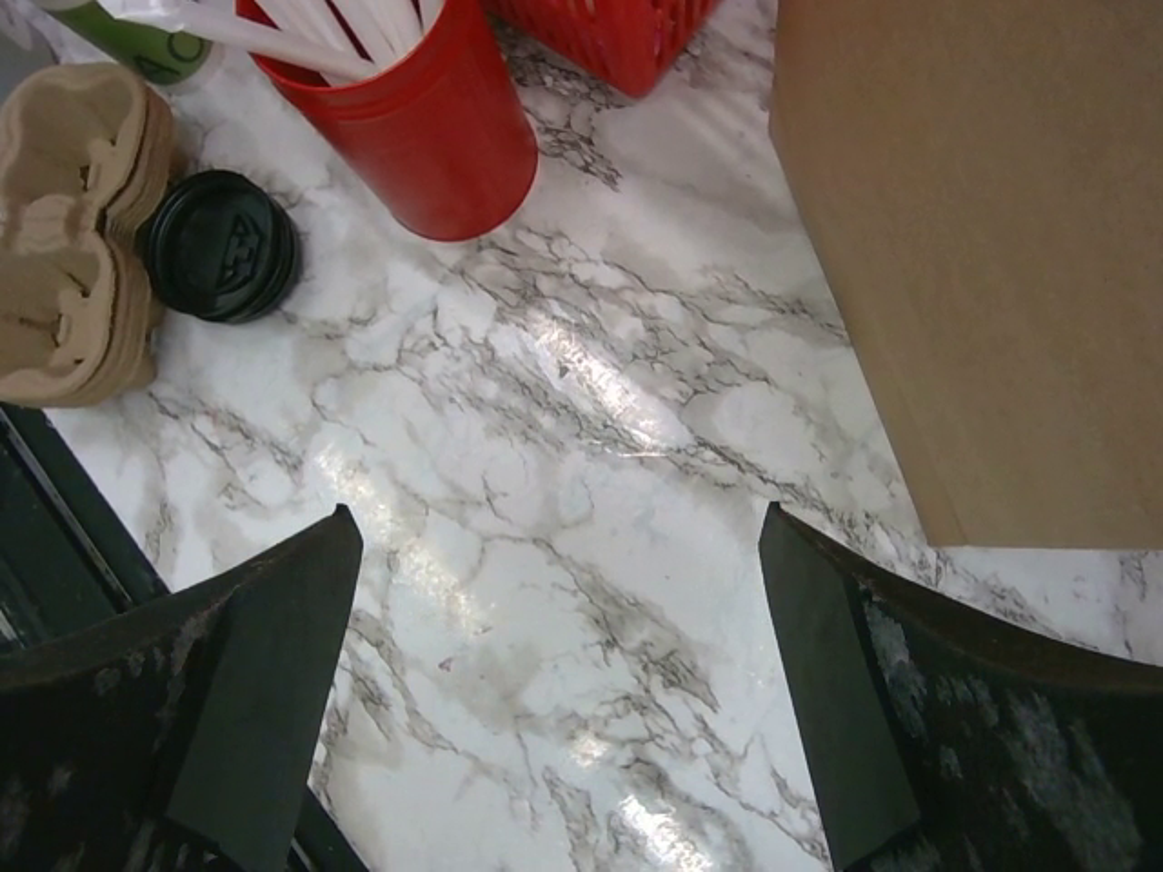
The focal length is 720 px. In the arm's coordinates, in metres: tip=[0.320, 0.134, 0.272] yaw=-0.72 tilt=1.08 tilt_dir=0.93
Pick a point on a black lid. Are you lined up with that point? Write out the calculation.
Black lid: pixel (220, 240)
Going straight down, the gripper lands at: (647, 564)
Error right in the picture ≈ -0.262 m
Error up in the picture ≈ 0.204 m
Picture right, in the arm's axes = (cos(yaw), sin(yaw)) = (cos(-0.72), sin(-0.72)) = (0.752, -0.659)
Picture up, in the arm's axes = (-sin(yaw), cos(yaw)) = (0.659, 0.752)
Move = error right · picture right + error up · picture up = -0.262 · (0.752, -0.659) + 0.204 · (0.659, 0.752) = (-0.063, 0.326) m
New position = tip + move = (0.320, 0.134) + (-0.063, 0.326) = (0.257, 0.460) m
Distance to move = √((-0.063)² + 0.326²) = 0.332 m
Lined up (within 0.02 m)? 0.332 ≥ 0.02, so no
